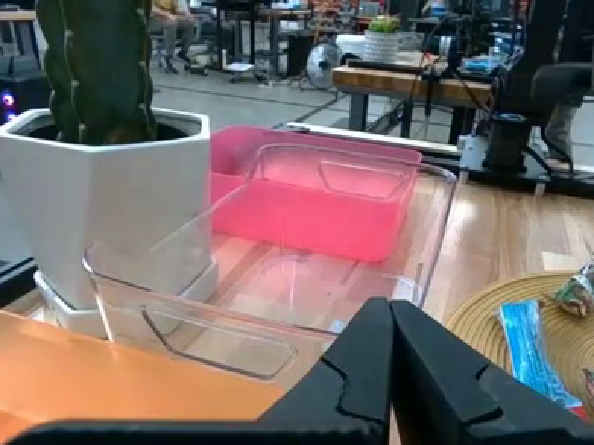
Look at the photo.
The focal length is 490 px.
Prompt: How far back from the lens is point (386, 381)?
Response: 6.6cm

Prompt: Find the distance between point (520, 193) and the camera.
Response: 66.2cm

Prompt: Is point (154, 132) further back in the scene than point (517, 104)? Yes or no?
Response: no

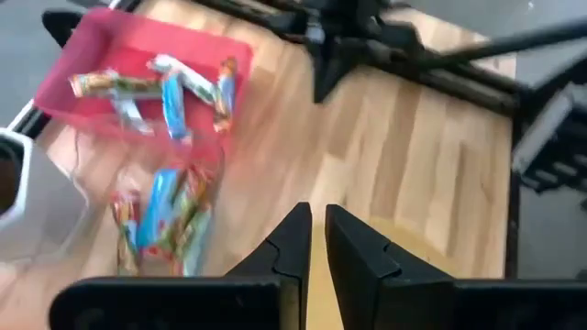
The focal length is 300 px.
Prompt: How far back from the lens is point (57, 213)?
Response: 32.5cm

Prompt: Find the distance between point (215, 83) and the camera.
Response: 48.9cm

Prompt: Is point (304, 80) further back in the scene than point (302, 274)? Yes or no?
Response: yes

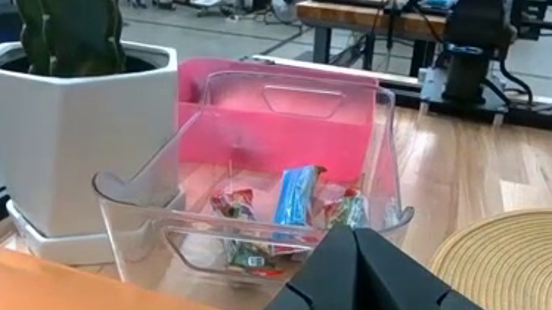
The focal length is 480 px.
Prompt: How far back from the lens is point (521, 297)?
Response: 33.4cm

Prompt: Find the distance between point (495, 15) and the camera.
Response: 62.3cm

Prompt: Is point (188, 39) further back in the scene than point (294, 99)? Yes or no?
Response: yes

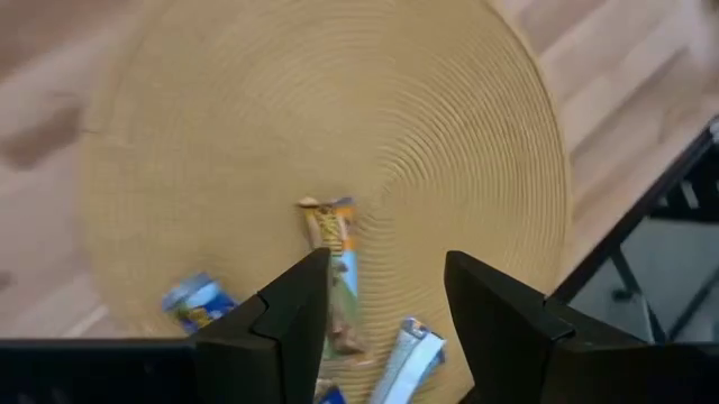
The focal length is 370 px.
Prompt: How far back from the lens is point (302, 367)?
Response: 7.3cm

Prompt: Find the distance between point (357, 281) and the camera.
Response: 27.9cm

